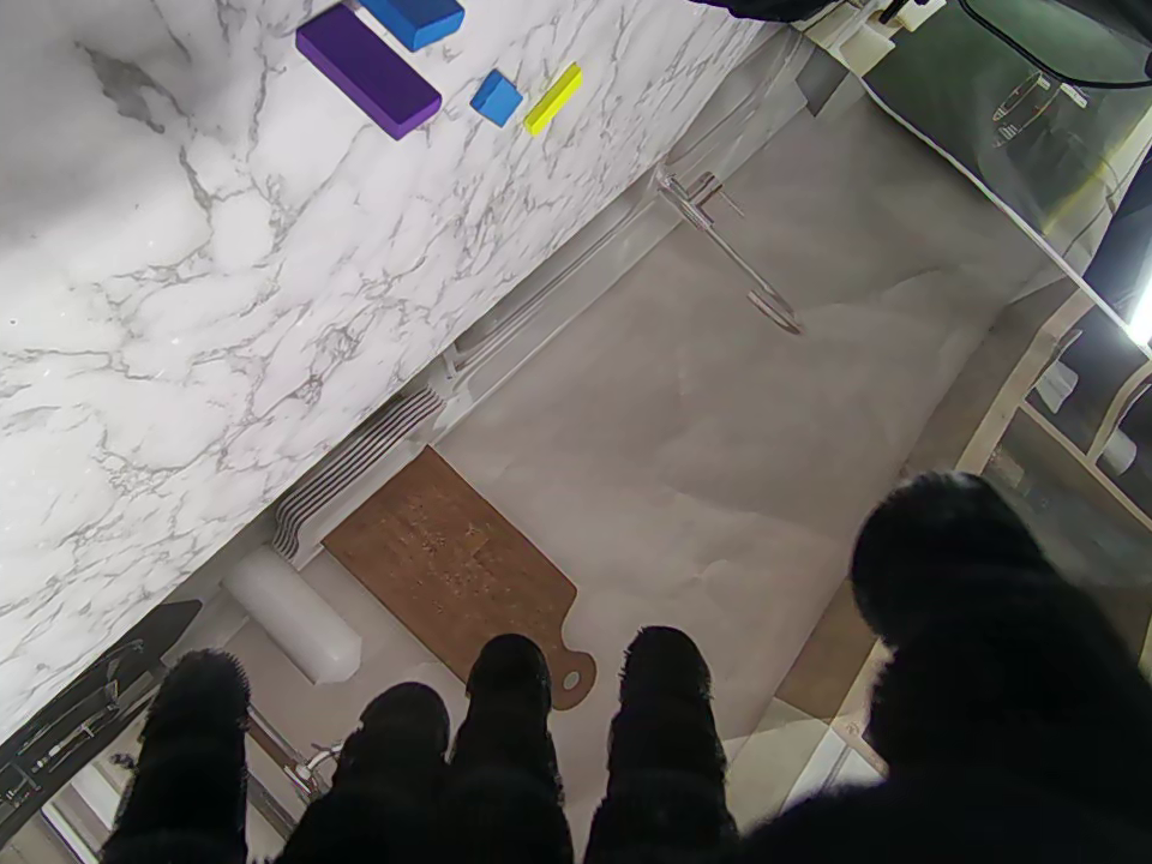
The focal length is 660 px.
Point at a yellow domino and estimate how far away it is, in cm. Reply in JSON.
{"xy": [553, 99], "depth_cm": 40.1}
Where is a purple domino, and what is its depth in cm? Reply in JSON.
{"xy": [367, 70], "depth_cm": 19.7}
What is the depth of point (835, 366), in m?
0.928
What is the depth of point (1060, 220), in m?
2.313
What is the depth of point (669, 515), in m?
0.786
